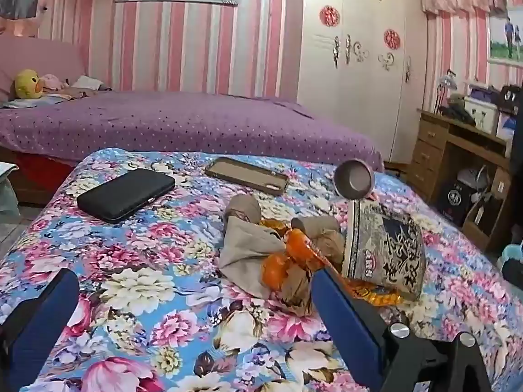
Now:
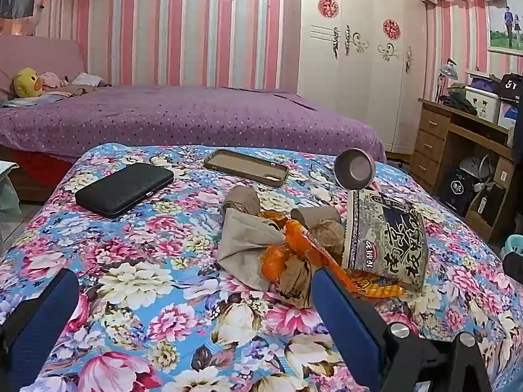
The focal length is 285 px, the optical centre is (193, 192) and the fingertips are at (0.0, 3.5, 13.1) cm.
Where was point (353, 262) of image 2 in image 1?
[352, 272]
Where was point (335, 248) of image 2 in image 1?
[335, 257]
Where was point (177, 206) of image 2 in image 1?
[178, 213]
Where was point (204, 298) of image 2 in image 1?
[207, 305]
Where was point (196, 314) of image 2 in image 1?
[198, 320]
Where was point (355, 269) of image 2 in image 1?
[355, 279]
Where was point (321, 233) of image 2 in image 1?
[322, 242]
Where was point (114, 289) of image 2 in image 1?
[117, 295]
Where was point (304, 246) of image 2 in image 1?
[305, 255]
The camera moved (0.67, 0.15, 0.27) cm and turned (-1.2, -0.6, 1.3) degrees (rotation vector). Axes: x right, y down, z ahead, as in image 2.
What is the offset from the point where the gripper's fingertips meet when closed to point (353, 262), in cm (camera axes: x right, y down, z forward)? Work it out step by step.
In image 1: (352, 272)
Lens distortion: too large to triangulate
Estimated depth ≈ 22.6 cm
Right of the camera ≈ 14.7 cm
Down from the camera ≈ 6.5 cm
Offset = (right, down, depth) - fingertips = (14.7, 6.5, 22.6) - (0.0, 3.5, 13.1) = (14.7, 3.0, 9.5) cm
If I closed now, would that point be between the fingertips? no
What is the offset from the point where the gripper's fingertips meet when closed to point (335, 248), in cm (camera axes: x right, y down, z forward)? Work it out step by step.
In image 1: (335, 257)
Lens distortion: too large to triangulate
Estimated depth ≈ 24.1 cm
Right of the camera ≈ 13.4 cm
Down from the camera ≈ 5.3 cm
Offset = (right, down, depth) - fingertips = (13.4, 5.3, 24.1) - (0.0, 3.5, 13.1) = (13.4, 1.8, 11.0) cm
If I closed now, would that point be between the fingertips? no
